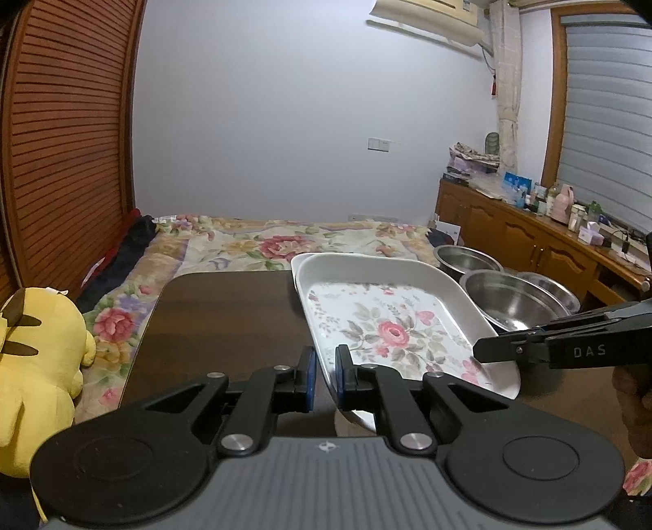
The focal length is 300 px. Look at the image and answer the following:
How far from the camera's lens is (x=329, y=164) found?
2008mm

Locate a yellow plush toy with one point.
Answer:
[41,367]

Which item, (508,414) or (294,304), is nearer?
(508,414)

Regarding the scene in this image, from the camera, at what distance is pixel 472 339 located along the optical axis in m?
0.199

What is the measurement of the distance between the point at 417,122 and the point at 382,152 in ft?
1.230

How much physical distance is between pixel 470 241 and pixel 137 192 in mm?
2359

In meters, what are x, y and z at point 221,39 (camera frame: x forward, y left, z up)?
(1.406, 0.716, 1.596)

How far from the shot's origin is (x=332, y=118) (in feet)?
6.077

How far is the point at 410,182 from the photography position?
2186 mm

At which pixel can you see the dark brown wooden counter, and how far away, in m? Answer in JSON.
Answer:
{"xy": [220, 318], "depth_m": 0.339}

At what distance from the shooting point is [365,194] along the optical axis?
7.098ft

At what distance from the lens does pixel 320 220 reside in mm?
2183

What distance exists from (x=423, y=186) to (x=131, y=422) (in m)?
2.432

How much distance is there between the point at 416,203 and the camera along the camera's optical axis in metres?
2.276

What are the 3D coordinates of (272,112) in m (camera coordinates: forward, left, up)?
(1.745, 0.390, 1.124)

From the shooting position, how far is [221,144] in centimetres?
177.2

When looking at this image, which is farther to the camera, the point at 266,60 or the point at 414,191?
the point at 414,191

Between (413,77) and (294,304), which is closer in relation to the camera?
(294,304)

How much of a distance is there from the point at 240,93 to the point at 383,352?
80.02 inches
